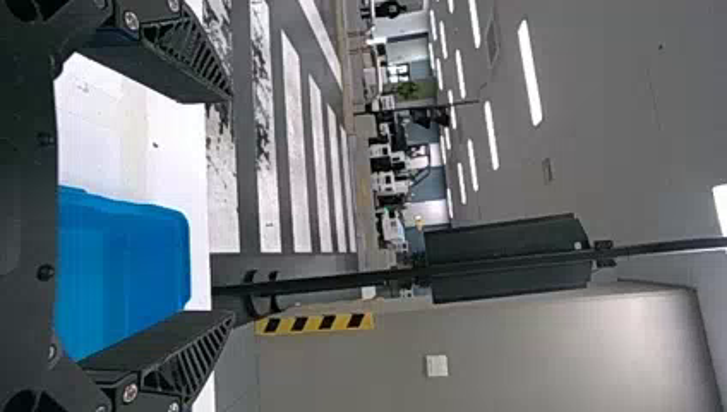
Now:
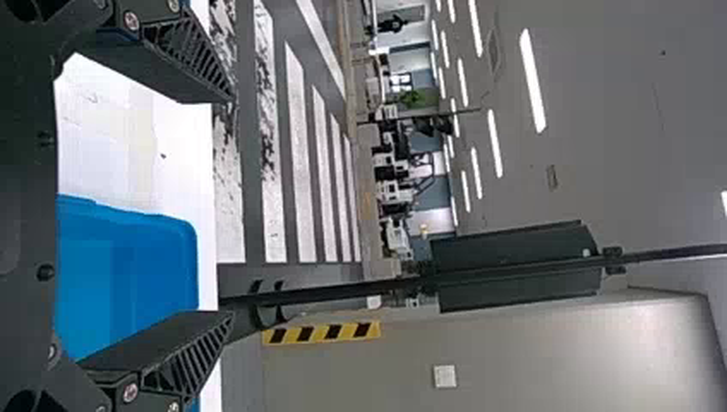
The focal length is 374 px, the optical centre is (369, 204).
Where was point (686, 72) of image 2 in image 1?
[682, 68]
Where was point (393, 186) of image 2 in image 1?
[389, 177]
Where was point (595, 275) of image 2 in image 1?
[586, 268]
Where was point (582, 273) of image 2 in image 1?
[573, 266]
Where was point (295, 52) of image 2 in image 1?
[292, 41]
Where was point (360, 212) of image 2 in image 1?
[356, 202]
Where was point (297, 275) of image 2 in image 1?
[292, 265]
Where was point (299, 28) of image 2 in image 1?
[294, 14]
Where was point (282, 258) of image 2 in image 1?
[276, 248]
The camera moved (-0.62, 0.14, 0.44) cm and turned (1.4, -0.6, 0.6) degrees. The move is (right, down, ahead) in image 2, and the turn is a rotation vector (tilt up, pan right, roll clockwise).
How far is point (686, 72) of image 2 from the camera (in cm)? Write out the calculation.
In image 1: (682, 68)
Lens distortion: small
Corrected for the turn = (682, 68) rotated by (-1.4, 0.6, -0.6) degrees = (685, 74)
Parallax in y = 74 - 72 = 2 px, too small to triangulate
Depth by eye ≈ 207.9 cm
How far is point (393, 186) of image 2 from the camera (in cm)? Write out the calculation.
In image 1: (389, 177)
Lens distortion: small
Corrected for the turn = (389, 177) rotated by (-1.4, 0.6, -0.6) degrees = (393, 186)
Parallax in x = 393 - 393 = 0 px, too small to triangulate
Depth by eye ≈ 943.4 cm
